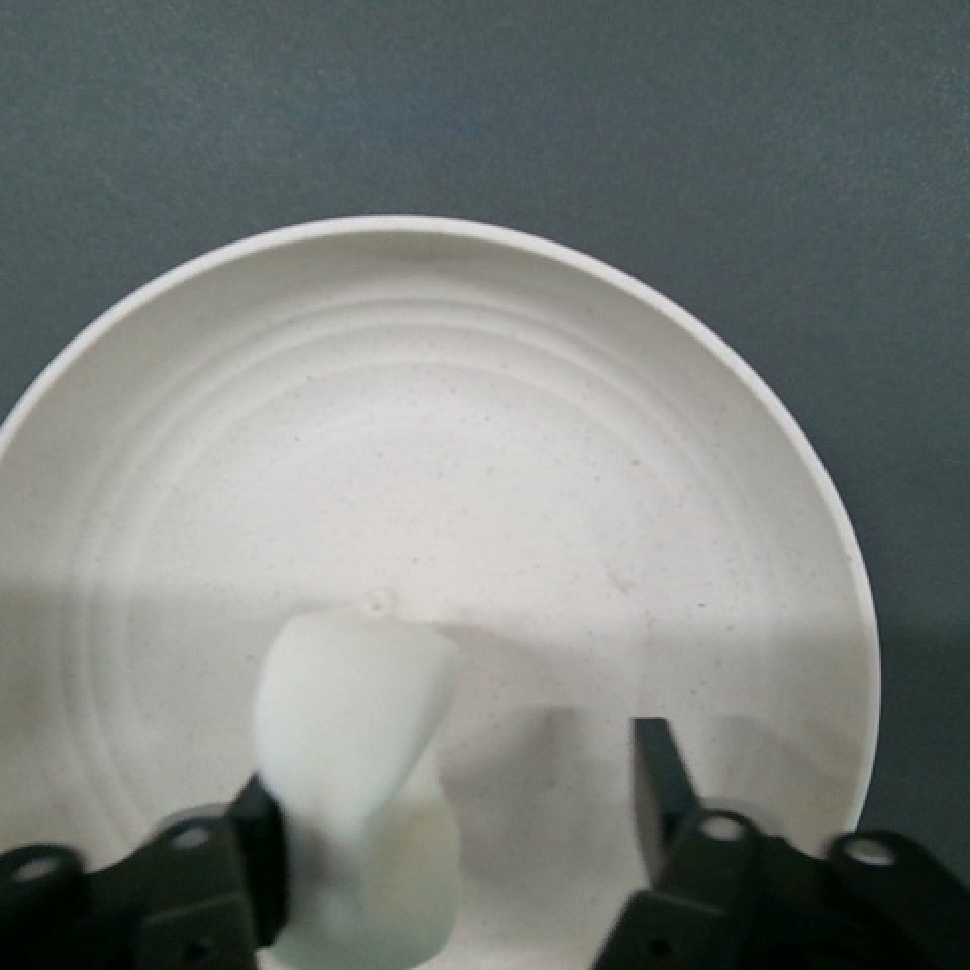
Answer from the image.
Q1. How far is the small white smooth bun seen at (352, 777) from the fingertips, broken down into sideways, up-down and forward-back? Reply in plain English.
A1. You'd move 0.019 meters left, 0.019 meters up and 0.035 meters back.

